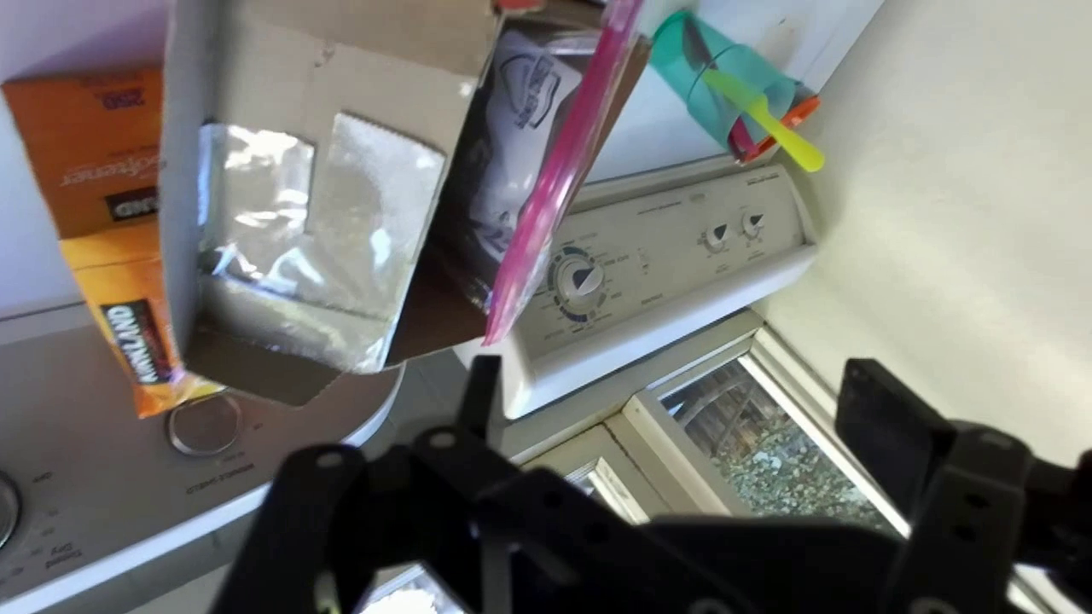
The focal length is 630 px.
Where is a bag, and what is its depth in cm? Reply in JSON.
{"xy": [554, 188], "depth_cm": 31.3}
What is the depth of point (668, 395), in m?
1.15
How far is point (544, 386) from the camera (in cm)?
72.0
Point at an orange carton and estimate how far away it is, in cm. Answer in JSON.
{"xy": [106, 161], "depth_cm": 32.7}
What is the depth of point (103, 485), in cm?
45.8
